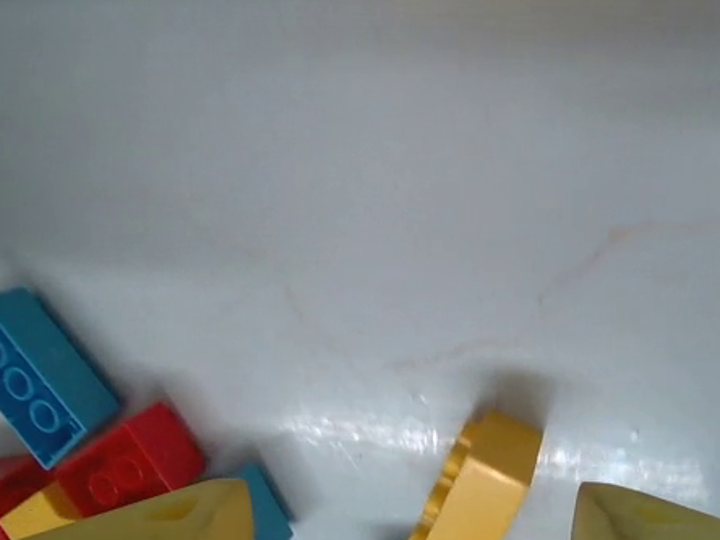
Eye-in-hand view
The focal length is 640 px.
<question>If you measured from the camera, how much farther would pixel (x=68, y=180) be than the yellow brick at (x=475, y=505)?</question>
<answer>Approximately 71mm.</answer>
<question>what is distance of pixel (x=587, y=336) to the camera</question>
<answer>Approximately 185mm.</answer>
<question>For this image, determine the depth of pixel (x=428, y=107).</question>
<answer>Approximately 189mm.</answer>
<question>what is distance of pixel (x=242, y=323) to the camera</question>
<answer>Approximately 230mm.</answer>
<question>Is it pixel (x=532, y=137) or pixel (x=78, y=453) that's closer to the camera?</question>
<answer>Pixel (x=532, y=137).</answer>
<question>What's the distance from my viewpoint to pixel (x=404, y=101)?</question>
<answer>Approximately 191mm.</answer>
